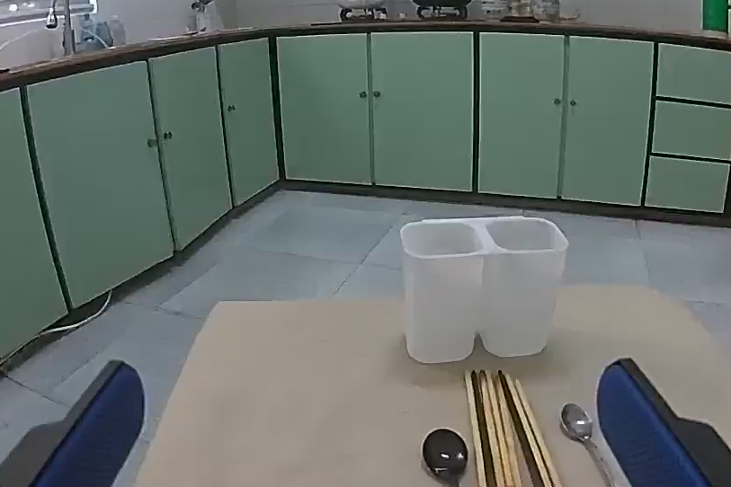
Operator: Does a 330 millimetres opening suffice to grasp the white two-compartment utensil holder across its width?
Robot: Yep
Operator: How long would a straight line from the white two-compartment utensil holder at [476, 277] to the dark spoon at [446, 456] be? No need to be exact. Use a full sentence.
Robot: Taking depth into account, the white two-compartment utensil holder at [476, 277] and the dark spoon at [446, 456] are 160 millimetres apart.
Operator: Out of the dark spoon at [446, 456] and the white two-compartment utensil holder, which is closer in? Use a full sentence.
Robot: Weighing the dark spoon at [446, 456] against the white two-compartment utensil holder for camera distance, the nearer is the dark spoon.
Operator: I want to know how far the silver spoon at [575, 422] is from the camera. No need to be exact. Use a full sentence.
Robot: The z-distance from the camera to the silver spoon at [575, 422] is 418 millimetres.
